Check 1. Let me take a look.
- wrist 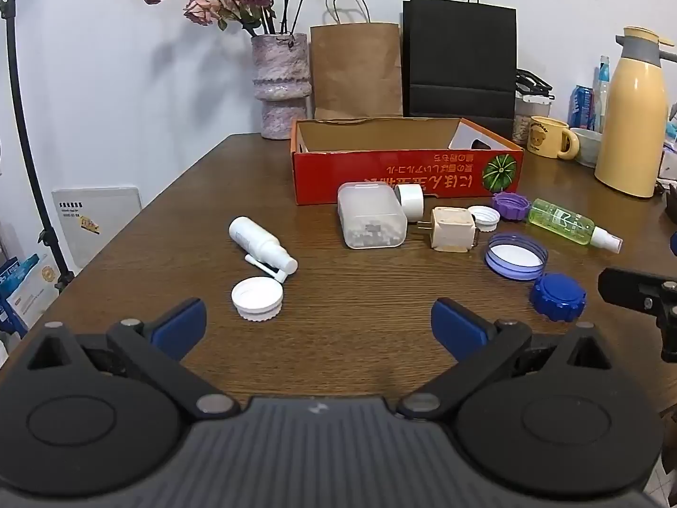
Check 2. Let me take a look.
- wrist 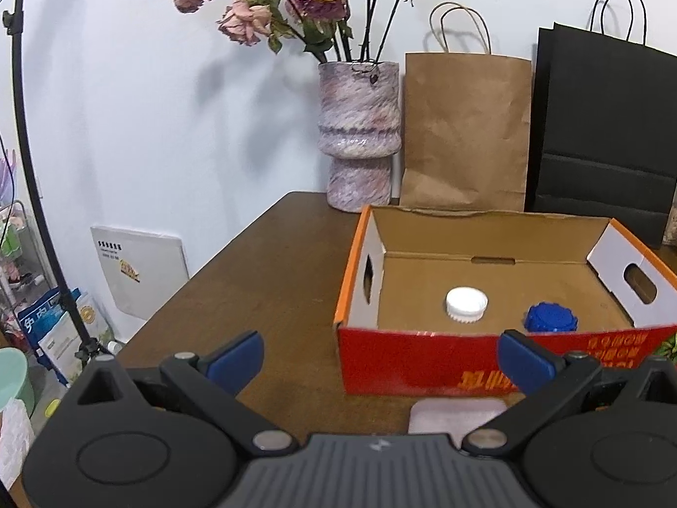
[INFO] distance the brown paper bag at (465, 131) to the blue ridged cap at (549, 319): 34.1 centimetres.
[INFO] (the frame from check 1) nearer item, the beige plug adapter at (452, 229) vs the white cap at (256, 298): The white cap.
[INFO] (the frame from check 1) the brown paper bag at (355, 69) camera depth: 75.7 centimetres.
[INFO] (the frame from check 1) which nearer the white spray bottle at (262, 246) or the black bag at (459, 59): The white spray bottle.
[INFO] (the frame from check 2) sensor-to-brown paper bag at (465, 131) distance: 55.4 centimetres.
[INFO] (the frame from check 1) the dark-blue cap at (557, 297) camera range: 24.3 centimetres.
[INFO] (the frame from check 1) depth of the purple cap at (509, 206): 39.8 centimetres.
